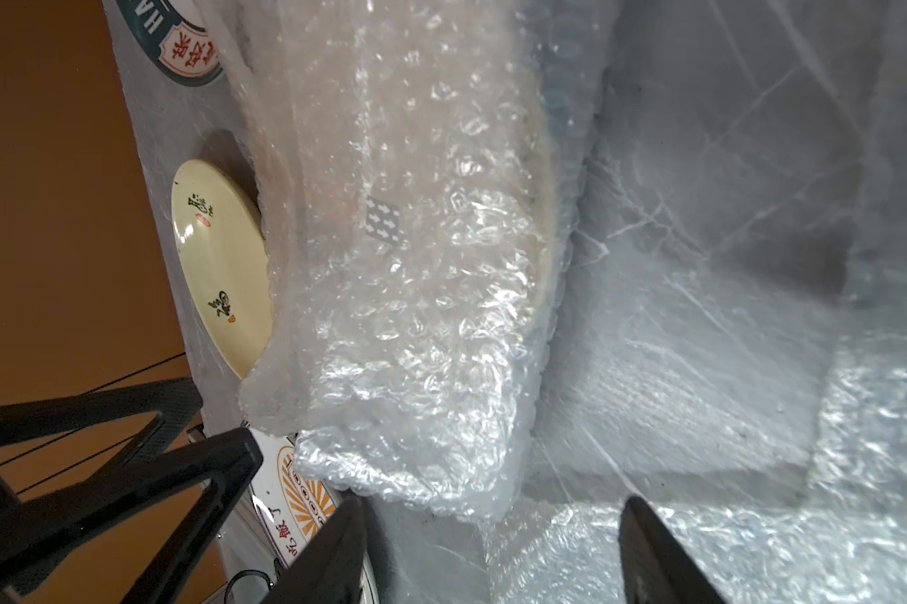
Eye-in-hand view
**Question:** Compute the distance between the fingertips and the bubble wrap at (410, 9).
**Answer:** 0.117m.

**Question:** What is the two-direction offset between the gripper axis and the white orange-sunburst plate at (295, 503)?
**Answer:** Left 0.168m / down 0.243m.

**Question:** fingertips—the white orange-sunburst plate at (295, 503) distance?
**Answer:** 0.352m.

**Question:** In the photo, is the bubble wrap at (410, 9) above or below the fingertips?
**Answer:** Above.

